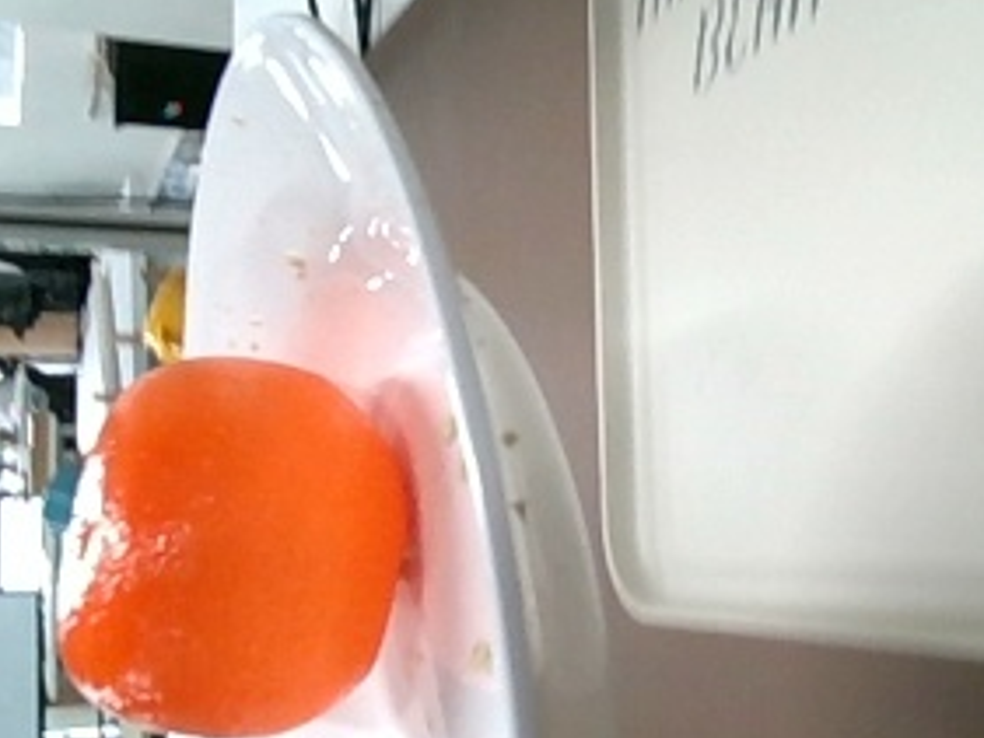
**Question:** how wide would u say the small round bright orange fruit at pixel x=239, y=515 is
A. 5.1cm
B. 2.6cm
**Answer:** A

